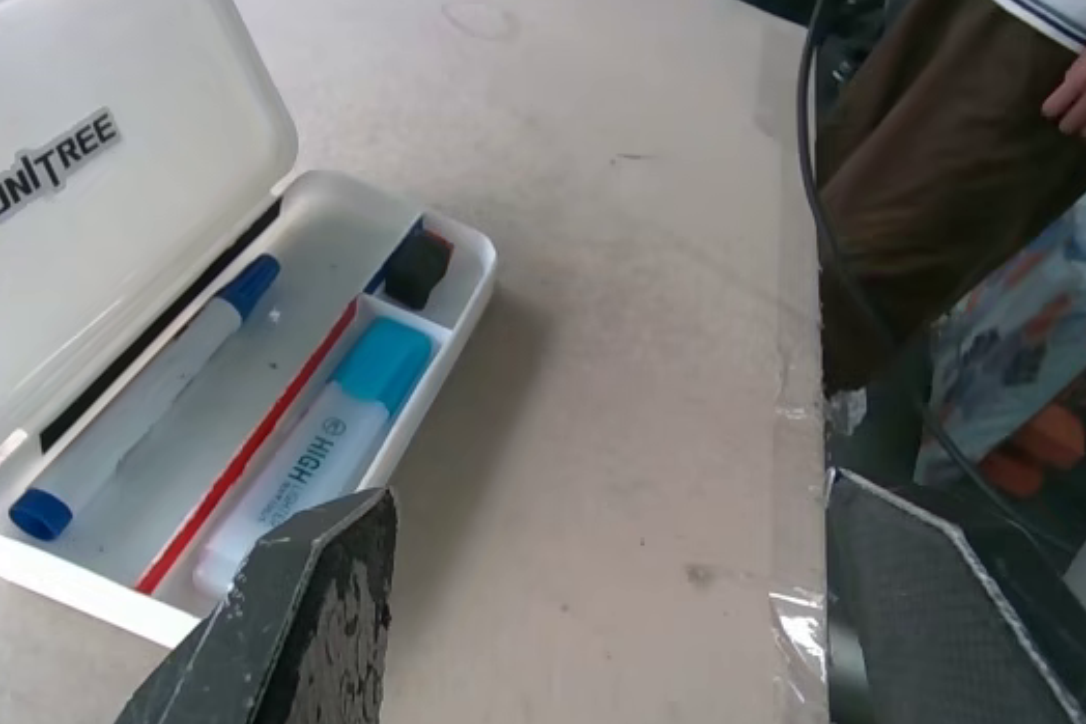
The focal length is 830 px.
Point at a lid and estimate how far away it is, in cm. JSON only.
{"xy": [386, 359], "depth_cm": 26.9}
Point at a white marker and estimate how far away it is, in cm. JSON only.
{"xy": [77, 474], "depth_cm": 21.2}
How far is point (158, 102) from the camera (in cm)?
25.4
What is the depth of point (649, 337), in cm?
33.4
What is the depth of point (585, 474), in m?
0.28
